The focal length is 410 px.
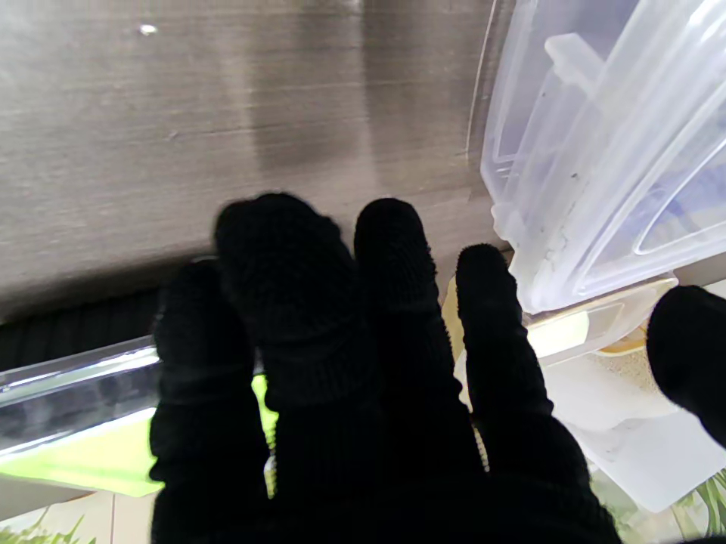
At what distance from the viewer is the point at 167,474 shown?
8.6 centimetres

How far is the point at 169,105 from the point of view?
0.425 feet

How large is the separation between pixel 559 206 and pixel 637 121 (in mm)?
33

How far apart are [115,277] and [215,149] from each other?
7.8 cm

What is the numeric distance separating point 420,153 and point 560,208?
77 mm

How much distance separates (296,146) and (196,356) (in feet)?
0.325

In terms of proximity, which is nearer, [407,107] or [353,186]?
[407,107]

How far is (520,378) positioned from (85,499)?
490 mm

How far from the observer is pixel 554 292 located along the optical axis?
145mm

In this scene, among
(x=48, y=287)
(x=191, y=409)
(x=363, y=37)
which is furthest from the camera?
(x=48, y=287)

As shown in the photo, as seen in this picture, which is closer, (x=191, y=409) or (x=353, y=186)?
(x=191, y=409)

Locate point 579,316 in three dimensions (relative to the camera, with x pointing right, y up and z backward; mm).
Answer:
(148, -31, -268)

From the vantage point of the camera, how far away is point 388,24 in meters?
0.126

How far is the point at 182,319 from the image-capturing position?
78mm

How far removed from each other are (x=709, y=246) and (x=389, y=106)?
0.151m

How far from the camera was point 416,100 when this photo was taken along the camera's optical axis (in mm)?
152

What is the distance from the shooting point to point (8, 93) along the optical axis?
0.379ft

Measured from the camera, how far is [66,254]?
6.56 inches

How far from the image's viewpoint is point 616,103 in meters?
0.088

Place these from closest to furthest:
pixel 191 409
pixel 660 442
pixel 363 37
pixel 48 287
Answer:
pixel 191 409 → pixel 363 37 → pixel 48 287 → pixel 660 442

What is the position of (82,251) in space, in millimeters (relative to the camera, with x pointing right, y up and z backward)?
(-105, 8, -167)

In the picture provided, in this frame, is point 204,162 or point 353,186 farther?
point 353,186

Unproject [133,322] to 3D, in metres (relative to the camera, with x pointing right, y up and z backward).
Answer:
(-0.093, -0.020, -0.180)
